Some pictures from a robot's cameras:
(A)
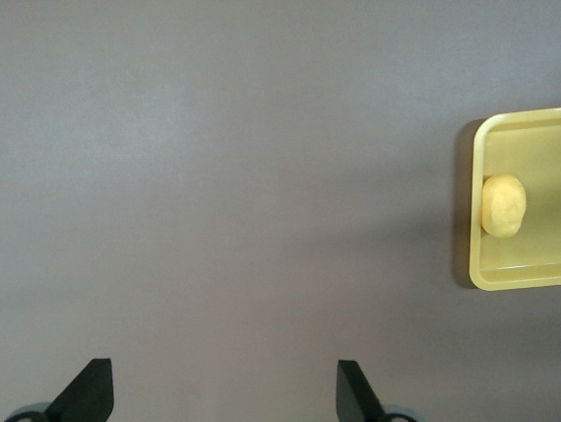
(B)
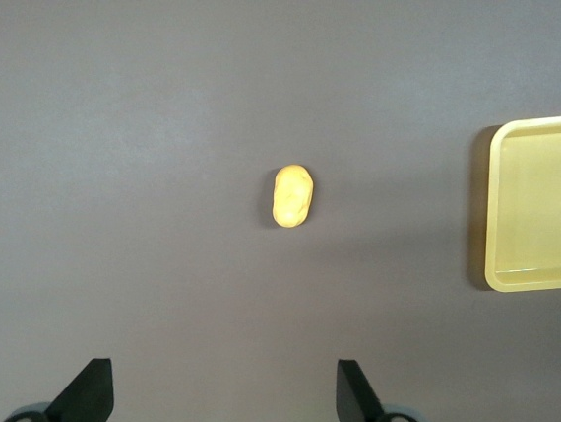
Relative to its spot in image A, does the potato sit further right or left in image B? left
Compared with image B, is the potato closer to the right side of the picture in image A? yes
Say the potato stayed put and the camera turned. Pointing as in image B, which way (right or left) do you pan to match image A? left
